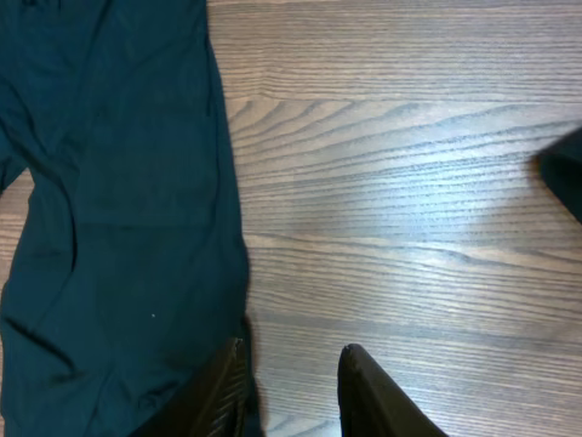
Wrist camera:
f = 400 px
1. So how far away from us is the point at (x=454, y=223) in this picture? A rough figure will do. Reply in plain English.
Seen from the camera, the point at (x=454, y=223) lies at a depth of 33 cm.
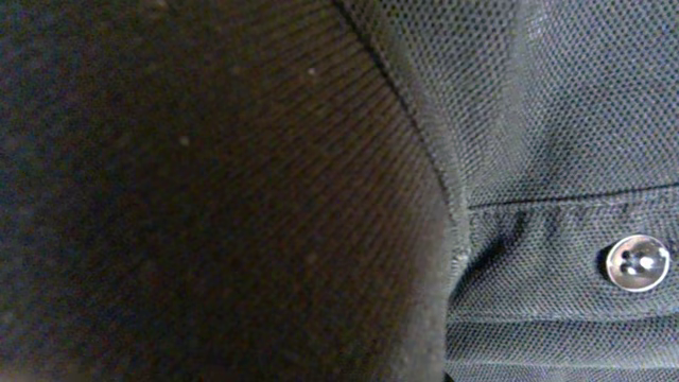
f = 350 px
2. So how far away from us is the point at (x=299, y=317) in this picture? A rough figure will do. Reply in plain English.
Seen from the camera, the point at (x=299, y=317) lies at a depth of 5 cm.
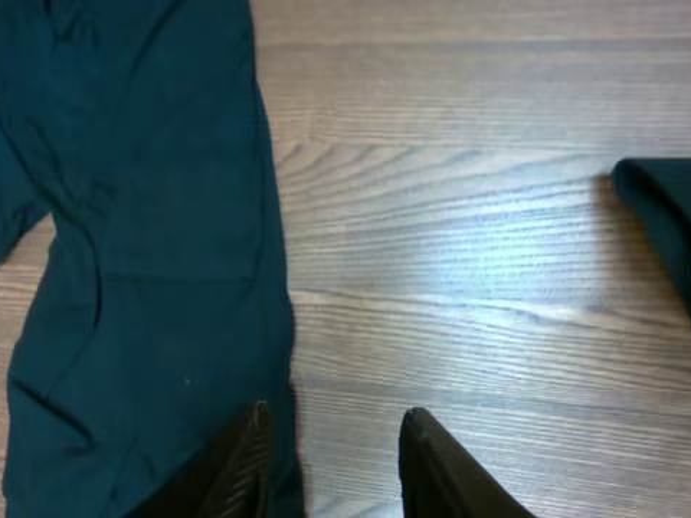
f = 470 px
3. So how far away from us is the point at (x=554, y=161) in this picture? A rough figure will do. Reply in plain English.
Seen from the camera, the point at (x=554, y=161) lies at a depth of 37 cm.
